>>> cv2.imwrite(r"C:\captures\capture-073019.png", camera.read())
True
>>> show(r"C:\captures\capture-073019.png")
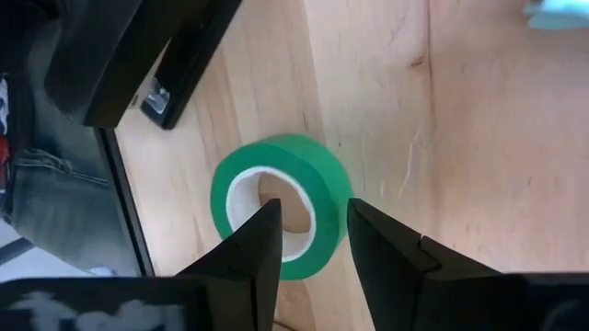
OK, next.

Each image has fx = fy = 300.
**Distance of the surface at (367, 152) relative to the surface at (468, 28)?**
roughly 6.0 centimetres

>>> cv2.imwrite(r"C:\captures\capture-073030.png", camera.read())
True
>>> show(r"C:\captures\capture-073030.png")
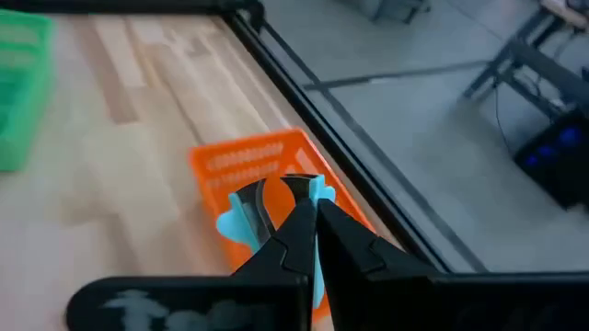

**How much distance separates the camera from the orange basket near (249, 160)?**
roughly 27.0 centimetres

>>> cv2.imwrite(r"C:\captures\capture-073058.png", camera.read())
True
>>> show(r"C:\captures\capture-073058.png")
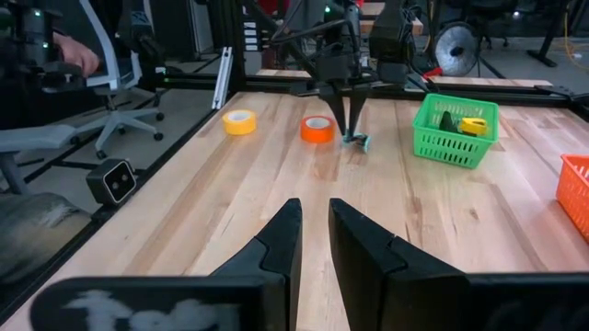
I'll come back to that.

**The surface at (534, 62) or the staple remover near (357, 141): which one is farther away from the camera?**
the surface at (534, 62)

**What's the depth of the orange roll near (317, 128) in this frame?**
roughly 51.4 centimetres

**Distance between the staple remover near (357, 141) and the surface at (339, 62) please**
roughly 14.2 centimetres

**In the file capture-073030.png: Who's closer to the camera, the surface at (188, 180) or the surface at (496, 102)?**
the surface at (188, 180)

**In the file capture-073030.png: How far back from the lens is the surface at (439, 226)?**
roughly 156.6 centimetres

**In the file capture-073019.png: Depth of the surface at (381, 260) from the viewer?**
roughly 7.7 centimetres

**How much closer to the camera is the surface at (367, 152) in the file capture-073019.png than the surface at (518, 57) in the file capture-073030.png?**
221.8 centimetres

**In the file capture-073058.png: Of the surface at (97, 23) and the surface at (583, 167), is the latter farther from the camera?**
no

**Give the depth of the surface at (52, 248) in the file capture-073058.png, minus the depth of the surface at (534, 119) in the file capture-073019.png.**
50.5 centimetres

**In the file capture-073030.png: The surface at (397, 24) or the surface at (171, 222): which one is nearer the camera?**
the surface at (171, 222)

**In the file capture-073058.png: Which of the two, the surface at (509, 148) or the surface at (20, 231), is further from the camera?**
the surface at (20, 231)

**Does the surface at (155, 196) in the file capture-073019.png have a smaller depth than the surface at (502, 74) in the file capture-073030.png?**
yes

